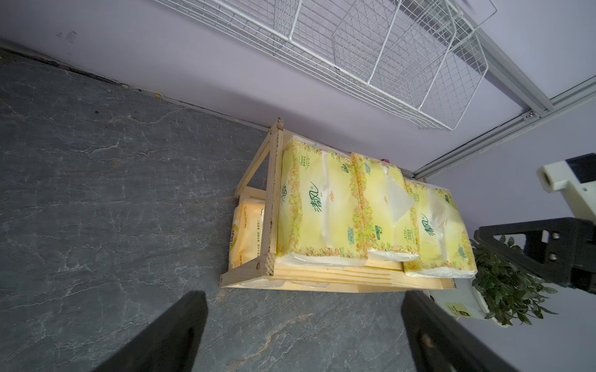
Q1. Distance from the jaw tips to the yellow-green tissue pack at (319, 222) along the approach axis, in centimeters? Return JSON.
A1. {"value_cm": 11.5}

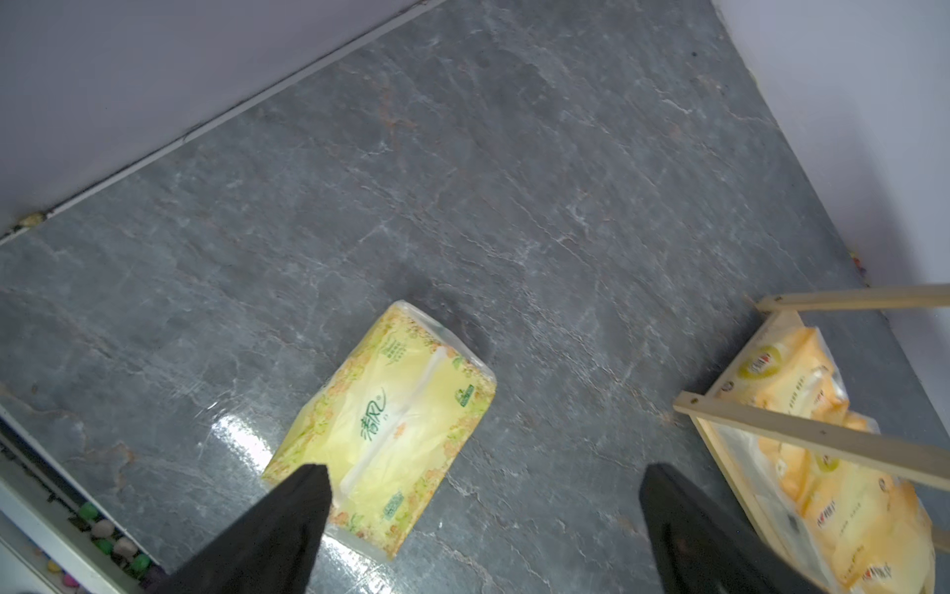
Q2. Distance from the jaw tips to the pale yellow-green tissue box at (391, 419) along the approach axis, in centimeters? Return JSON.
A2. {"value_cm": 9.7}

